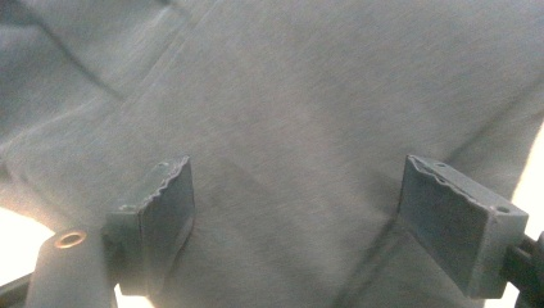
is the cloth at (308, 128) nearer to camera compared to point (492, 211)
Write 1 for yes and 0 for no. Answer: 0
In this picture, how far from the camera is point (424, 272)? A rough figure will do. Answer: 12 cm.
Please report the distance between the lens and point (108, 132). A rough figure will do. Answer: 16 cm.
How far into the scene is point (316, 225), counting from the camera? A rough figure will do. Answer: 13 cm.
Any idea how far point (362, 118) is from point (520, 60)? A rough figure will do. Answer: 7 cm.
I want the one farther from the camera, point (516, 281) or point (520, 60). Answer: Point (520, 60).
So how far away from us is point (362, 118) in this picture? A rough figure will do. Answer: 14 cm.
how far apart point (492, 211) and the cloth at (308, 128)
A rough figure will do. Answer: 9 cm.
